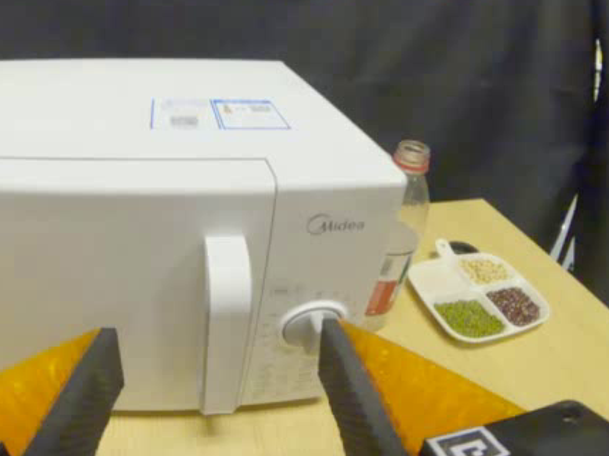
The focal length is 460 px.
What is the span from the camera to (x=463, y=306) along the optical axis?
1.688ft

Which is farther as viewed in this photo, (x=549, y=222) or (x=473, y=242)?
(x=549, y=222)

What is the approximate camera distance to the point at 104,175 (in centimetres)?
20.4

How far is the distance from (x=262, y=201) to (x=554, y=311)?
0.482m

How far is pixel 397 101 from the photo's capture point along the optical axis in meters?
0.789

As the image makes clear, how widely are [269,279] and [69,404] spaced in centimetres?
16.9

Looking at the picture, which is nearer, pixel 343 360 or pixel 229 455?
pixel 343 360

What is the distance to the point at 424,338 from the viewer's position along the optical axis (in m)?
0.484

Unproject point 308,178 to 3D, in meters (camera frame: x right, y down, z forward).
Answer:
(0.002, -0.029, 0.232)

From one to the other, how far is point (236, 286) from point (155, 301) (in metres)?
0.058

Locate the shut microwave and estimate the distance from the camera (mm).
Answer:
[49,243], 209 mm

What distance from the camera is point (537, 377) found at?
432 millimetres

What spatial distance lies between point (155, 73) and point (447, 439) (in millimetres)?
401

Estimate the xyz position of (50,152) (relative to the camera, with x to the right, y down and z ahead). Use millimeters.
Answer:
(-135, -42, 212)

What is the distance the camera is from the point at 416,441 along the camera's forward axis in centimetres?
8.9

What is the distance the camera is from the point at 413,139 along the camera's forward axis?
0.835 meters

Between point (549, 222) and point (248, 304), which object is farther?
point (549, 222)

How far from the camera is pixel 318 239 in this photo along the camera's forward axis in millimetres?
252
